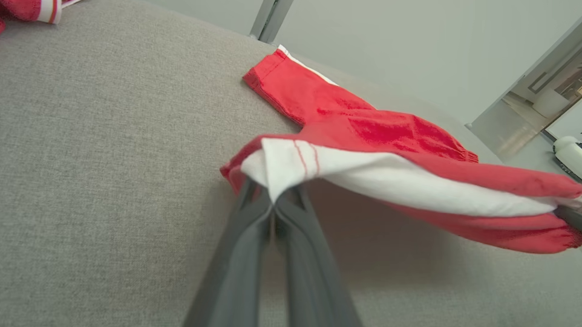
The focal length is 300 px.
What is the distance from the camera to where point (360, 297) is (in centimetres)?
22.7

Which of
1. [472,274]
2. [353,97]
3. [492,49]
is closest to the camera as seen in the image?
[472,274]

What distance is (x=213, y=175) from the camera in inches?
8.55

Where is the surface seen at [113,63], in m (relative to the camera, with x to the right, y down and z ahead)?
(-0.156, -0.088, 0.240)

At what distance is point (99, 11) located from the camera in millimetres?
288

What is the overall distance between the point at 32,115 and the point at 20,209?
6.9 centimetres

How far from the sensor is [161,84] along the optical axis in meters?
0.253

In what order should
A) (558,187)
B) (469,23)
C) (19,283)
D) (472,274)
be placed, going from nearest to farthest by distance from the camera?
(19,283)
(558,187)
(472,274)
(469,23)

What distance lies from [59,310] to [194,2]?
30.35 inches

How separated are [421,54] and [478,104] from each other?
1.478 ft

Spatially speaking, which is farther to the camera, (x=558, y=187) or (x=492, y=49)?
(x=492, y=49)

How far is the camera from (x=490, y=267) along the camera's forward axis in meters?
0.339

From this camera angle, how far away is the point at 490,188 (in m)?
0.177

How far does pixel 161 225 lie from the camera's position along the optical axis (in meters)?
0.177

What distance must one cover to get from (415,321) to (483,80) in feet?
4.005

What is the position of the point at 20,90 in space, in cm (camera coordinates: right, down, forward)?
(-18.5, -5.0, 17.9)

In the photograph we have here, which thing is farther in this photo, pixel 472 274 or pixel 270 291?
pixel 472 274

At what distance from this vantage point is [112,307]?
0.142m

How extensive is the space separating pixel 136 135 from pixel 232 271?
18.0cm

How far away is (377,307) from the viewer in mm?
230

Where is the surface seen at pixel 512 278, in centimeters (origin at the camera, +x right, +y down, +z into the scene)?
(25.0, 13.1, 35.2)

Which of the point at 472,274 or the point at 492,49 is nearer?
the point at 472,274

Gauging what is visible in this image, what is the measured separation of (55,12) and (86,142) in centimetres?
14.0
